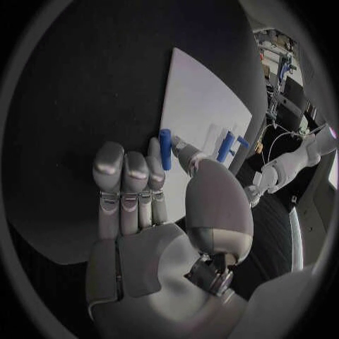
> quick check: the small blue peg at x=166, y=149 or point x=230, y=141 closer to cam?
The small blue peg at x=166, y=149
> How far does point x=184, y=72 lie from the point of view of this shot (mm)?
89 millimeters
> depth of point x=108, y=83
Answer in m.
0.064 meters
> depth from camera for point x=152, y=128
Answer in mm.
114 millimeters
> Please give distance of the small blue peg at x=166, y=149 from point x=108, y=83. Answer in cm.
8.7 centimeters
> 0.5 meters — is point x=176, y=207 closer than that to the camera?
Yes
